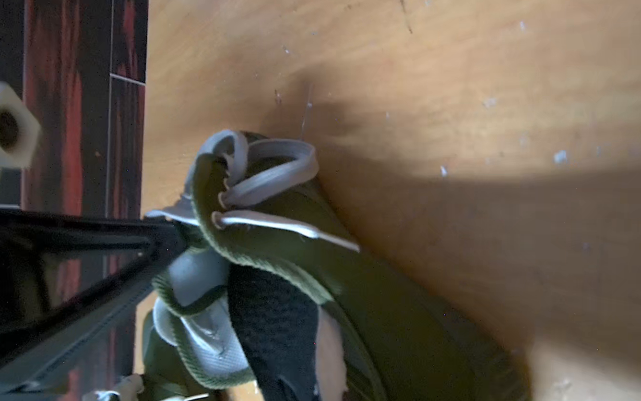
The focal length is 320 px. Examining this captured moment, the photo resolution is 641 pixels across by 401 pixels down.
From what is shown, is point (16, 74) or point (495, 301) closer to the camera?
point (495, 301)

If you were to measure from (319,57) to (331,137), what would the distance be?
5.4 cm

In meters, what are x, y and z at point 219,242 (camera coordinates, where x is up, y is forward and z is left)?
(-0.016, 0.130, 0.041)

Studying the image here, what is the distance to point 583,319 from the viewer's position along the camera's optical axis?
0.363ft

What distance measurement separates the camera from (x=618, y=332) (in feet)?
0.339

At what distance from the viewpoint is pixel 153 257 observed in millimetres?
134

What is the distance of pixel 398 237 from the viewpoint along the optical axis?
16.9 cm

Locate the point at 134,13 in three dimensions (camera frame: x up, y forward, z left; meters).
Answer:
(0.318, 0.625, 0.343)

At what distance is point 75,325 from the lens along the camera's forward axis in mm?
106

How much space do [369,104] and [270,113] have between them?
10.4 centimetres

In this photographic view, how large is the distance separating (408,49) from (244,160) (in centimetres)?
10.0

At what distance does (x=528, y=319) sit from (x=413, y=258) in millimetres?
55

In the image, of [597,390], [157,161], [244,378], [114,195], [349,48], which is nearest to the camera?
[597,390]

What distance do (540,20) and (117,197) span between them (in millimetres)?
702

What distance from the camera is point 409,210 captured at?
0.544 feet

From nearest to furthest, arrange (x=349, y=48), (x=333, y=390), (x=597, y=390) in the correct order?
1. (x=333, y=390)
2. (x=597, y=390)
3. (x=349, y=48)

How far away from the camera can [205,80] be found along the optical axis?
372 mm

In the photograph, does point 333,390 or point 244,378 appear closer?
point 333,390

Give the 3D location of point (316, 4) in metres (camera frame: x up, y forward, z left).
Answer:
(0.125, 0.233, 0.002)

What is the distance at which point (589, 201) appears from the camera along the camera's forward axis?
113 millimetres

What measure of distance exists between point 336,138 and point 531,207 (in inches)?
4.60

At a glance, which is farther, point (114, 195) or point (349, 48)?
point (114, 195)

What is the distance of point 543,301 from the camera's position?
120 millimetres
